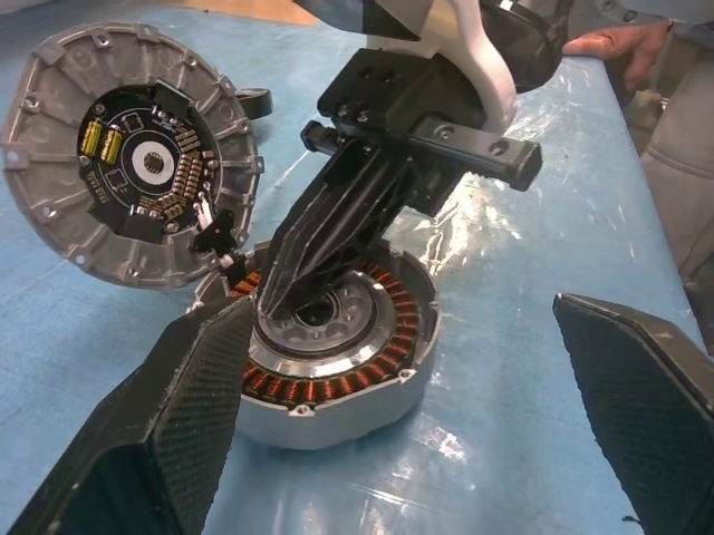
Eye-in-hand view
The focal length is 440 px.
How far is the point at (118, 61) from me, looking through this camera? 13.1 cm
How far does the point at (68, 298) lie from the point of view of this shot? 19.9 cm
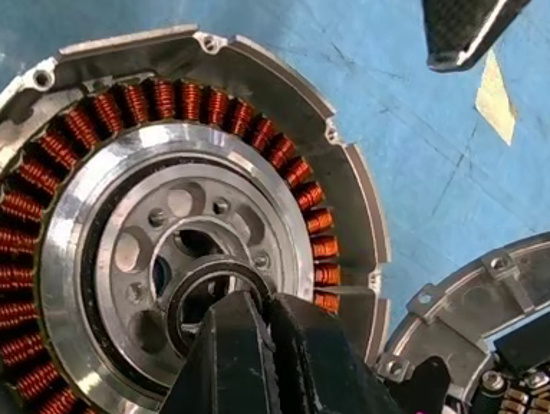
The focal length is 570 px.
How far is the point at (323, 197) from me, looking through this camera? 12.4 cm
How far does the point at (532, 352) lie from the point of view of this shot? 10.9 cm
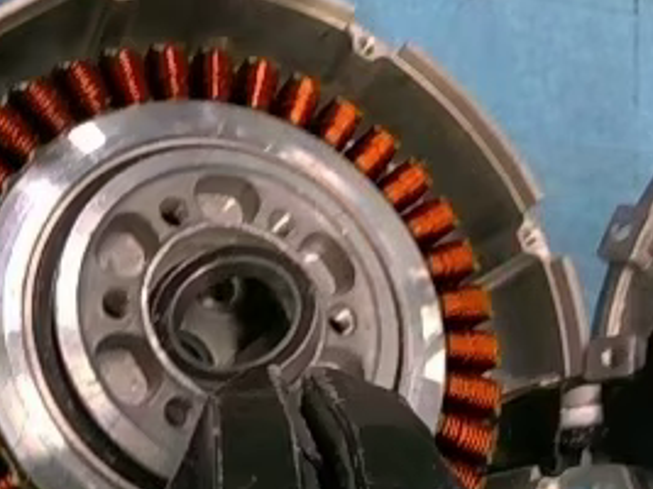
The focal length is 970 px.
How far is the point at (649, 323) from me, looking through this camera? 11.7 cm
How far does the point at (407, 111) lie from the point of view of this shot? 13.0 cm
